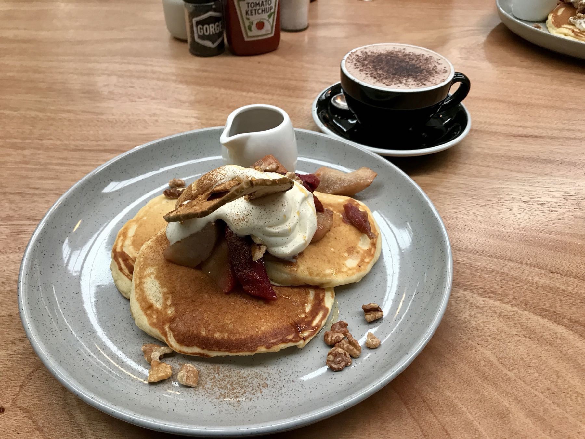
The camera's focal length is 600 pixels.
Q1. In the real world which is larger: the black coffee cup at pixel <400, 99> or the black saucer at pixel <384, 139>? Tell me briefly.
A1. It's the black saucer.

Q2. How wide is the white ceramic milk jug at pixel <258, 136> from the gripper's point of view? Tell me briefly.
A2. That'd be about 5.9 cm.

Q3. Longest visible extent of the golden pancake at pixel <217, 311>? Tell me briefly.
A3. close to 12.7 cm

Q4. distance from camera to the white ceramic milk jug at pixel <258, 136>? Tell me briefly.
A4. It's 46.0 cm away.

